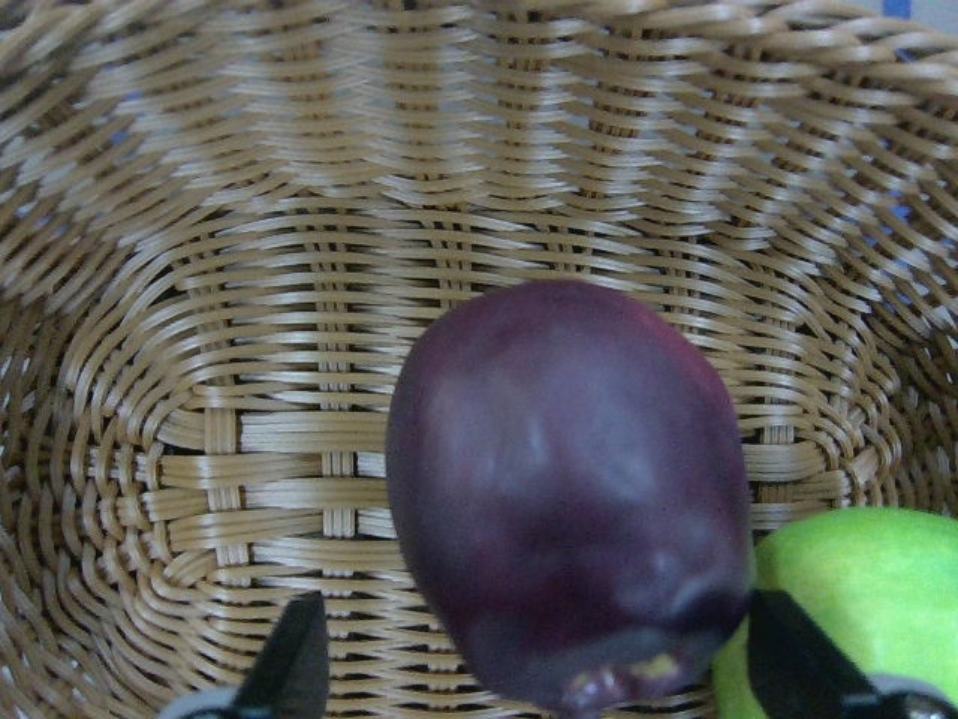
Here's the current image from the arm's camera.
[request] What would it take, sideways and vertically, for the arm to point at the green apple, in inches? Answer in JSON. Count right and up as positive.
[reply] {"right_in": 2.7, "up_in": 0.6}
